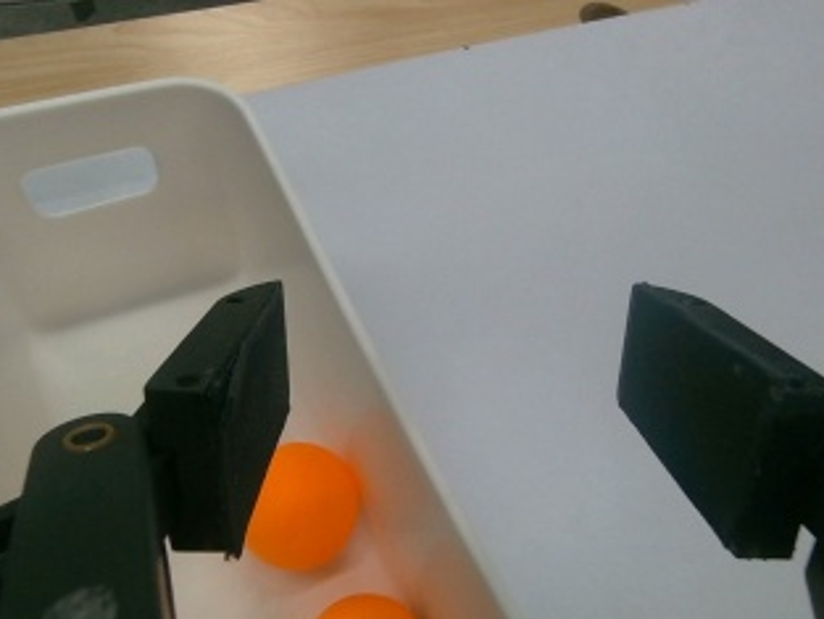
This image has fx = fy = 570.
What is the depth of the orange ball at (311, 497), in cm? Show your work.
Physical size ~ 3.9 cm
Opposite edges: (287, 567), (328, 450)
Size in the image = sqrt((328 - 287)**2 + (567 - 450)**2) = 124 px
Depth = focal length * physical size / size in the image = 570 * 3.9 / 124 = 17.9 cm
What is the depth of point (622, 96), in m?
0.359
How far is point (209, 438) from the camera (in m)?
0.071
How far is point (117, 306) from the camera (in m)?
0.230
